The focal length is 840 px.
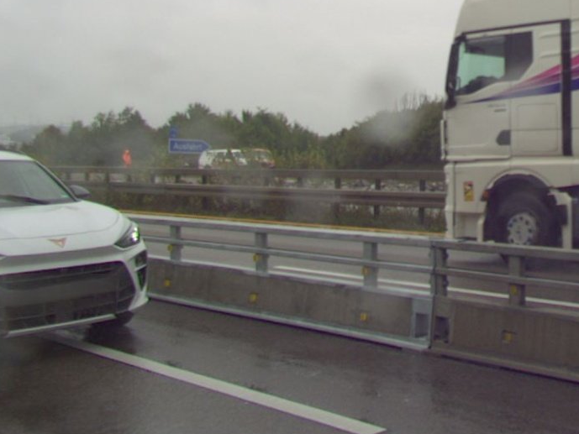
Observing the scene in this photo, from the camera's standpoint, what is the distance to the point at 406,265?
447 inches

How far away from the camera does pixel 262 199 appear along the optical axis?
20.6 meters

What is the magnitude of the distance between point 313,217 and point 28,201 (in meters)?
10.5

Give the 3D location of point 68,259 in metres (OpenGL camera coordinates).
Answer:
(-1.88, -0.35, -8.05)

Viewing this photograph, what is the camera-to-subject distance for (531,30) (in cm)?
952

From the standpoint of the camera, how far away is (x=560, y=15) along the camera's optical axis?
31.0 feet

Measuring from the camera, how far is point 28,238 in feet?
25.3

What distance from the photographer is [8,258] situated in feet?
24.9

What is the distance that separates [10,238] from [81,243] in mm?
677

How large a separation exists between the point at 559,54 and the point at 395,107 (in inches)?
2093

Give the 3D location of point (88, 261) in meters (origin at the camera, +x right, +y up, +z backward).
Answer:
(-1.77, -0.38, -8.35)

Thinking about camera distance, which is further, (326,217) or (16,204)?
(326,217)

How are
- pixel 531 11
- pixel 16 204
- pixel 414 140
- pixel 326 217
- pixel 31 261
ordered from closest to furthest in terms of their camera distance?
pixel 31 261 → pixel 16 204 → pixel 531 11 → pixel 326 217 → pixel 414 140

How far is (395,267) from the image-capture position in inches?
441

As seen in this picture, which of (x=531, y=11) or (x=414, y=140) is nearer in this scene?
(x=531, y=11)

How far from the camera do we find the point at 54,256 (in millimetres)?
7724

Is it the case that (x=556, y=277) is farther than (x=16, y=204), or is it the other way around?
(x=556, y=277)

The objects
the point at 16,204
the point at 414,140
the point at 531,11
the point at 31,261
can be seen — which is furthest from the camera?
the point at 414,140

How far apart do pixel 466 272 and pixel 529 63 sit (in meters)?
2.70

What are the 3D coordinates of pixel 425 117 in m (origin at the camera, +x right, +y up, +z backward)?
(9.61, 6.81, -58.59)

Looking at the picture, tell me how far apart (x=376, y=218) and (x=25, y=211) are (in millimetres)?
10689

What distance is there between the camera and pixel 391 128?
64588 millimetres

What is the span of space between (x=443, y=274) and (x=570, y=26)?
330cm
